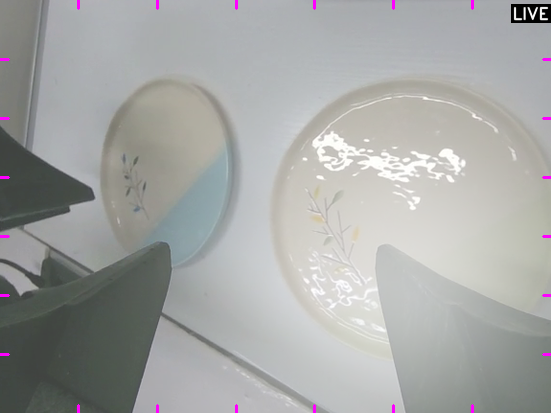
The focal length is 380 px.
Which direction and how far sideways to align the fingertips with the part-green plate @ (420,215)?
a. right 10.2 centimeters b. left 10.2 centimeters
a.

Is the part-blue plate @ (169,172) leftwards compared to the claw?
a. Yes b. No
a.

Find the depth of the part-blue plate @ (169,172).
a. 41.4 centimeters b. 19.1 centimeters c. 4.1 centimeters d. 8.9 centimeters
a.

